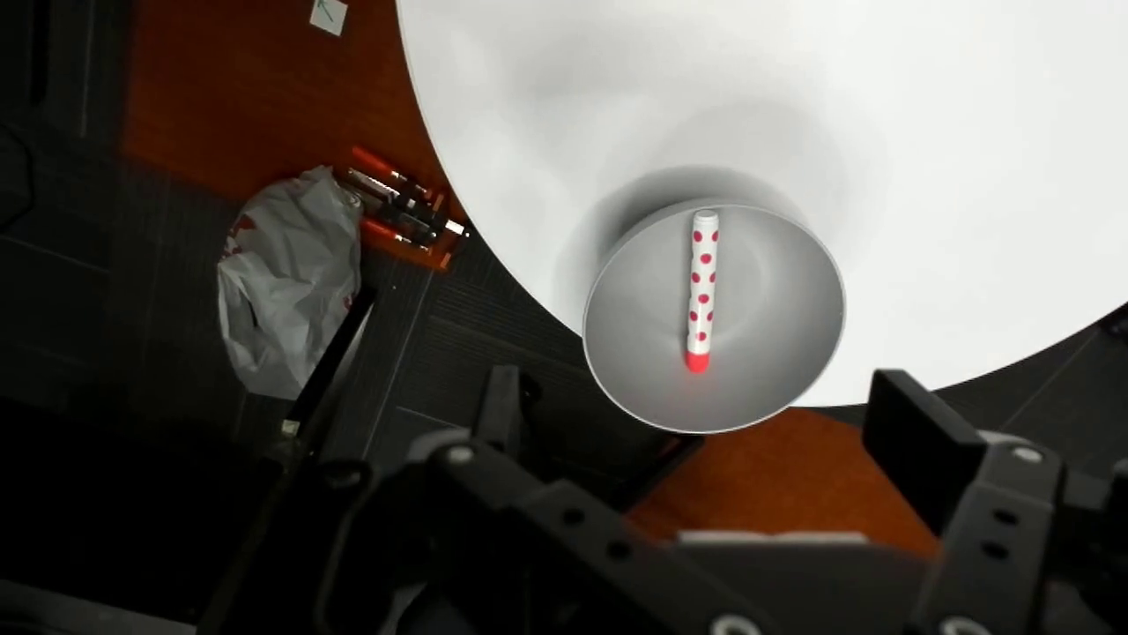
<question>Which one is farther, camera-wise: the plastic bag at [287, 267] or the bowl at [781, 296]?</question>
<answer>The plastic bag is the farther one.</answer>
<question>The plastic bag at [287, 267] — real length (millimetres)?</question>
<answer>It's 383 mm long.</answer>
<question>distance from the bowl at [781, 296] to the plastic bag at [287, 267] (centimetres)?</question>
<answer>80.4 cm or so.</answer>
